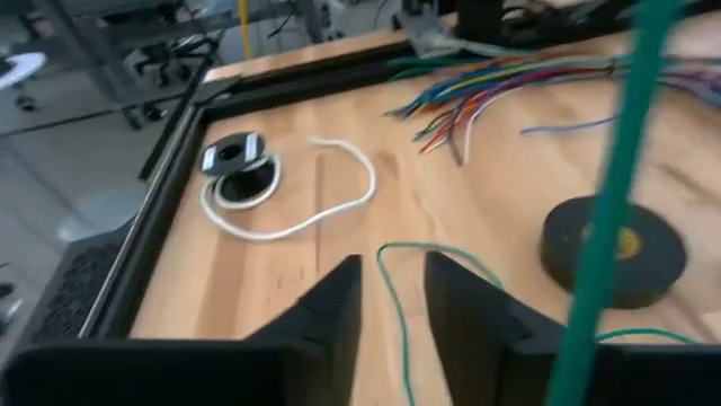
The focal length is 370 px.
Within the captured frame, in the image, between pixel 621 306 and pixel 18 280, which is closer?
pixel 621 306

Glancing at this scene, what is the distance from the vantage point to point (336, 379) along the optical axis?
62mm

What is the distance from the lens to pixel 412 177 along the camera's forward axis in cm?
32.3

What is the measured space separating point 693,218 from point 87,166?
246.0 centimetres

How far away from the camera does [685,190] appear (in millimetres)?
262

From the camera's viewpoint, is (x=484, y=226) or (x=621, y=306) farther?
(x=484, y=226)

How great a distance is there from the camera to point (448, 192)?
30.3cm

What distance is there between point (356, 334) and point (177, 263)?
0.866 feet

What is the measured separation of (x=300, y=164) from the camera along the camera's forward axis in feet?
1.211

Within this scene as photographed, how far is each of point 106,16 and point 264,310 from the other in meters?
2.508

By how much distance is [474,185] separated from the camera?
30.4cm

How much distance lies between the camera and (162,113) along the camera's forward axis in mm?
2264

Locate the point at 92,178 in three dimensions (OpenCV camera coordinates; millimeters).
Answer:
(-1404, -144, 1873)

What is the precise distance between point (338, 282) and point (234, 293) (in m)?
0.213

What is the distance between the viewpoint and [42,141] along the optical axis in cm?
231.4

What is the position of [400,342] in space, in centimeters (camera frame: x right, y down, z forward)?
(2.3, 8.3, 22.2)

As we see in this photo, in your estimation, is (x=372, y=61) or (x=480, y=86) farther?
(x=372, y=61)

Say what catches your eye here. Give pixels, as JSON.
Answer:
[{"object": "thin teal-green cord", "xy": [614, 214]}]
